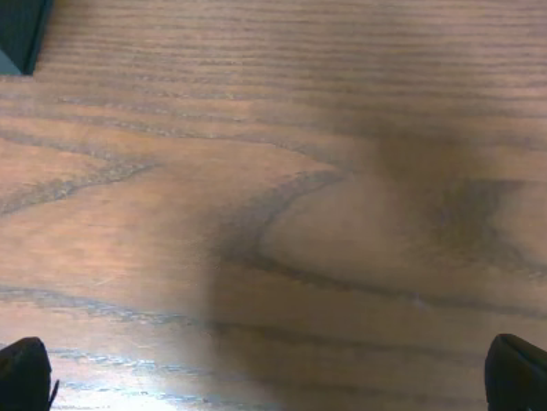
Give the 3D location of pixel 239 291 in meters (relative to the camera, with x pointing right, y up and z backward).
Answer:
(-0.014, -0.035, -0.180)

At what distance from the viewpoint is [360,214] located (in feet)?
0.625

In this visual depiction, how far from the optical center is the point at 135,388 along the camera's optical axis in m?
0.169

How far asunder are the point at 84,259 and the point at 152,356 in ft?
0.159

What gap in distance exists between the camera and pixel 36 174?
0.191 m

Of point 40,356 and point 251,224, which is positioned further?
point 251,224

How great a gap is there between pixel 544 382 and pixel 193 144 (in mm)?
157

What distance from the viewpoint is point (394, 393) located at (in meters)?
0.171

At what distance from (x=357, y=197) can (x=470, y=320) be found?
66 millimetres

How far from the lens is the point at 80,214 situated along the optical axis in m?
0.187

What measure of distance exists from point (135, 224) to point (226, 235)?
0.039 metres

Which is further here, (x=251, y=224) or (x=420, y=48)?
(x=420, y=48)

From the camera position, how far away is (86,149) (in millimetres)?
195

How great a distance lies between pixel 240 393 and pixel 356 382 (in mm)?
44

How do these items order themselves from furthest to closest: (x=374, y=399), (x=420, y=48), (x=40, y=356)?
(x=420, y=48) > (x=374, y=399) > (x=40, y=356)

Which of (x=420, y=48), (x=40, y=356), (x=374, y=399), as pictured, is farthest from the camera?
(x=420, y=48)

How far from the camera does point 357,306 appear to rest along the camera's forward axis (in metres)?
0.180

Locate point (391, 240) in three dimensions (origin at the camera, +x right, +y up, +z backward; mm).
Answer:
(49, -15, -188)

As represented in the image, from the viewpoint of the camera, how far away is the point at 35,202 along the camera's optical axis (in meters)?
0.188

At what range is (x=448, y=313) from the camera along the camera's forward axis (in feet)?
0.590

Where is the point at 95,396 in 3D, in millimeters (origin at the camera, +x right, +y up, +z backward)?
(-68, -73, -167)

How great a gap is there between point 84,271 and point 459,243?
6.11 inches
